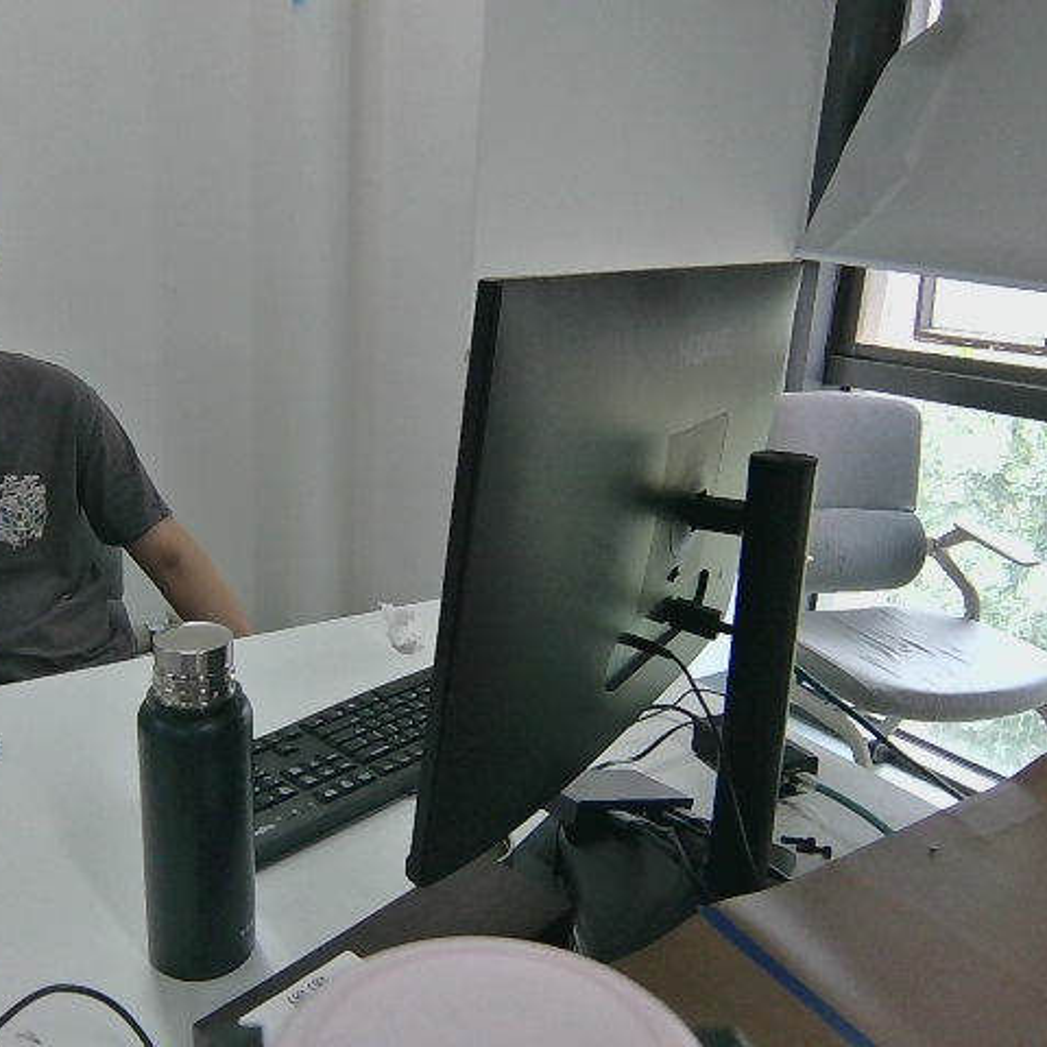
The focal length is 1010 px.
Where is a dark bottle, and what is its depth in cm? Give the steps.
Location: (195, 714)
Endpoints: (193, 624), (198, 978)
Span in the image = √((198 − 193)² + (978 − 624)²) = 354 px
True span ≈ 23.0 cm
Distance from the camera = focal length × true span ÷ span in the image = 1010 × 23.0 ÷ 354 = 65.6 cm
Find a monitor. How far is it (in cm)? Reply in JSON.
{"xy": [620, 391], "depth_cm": 55.0}
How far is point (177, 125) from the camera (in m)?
2.18
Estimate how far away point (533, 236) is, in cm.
188.8
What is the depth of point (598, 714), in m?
0.65
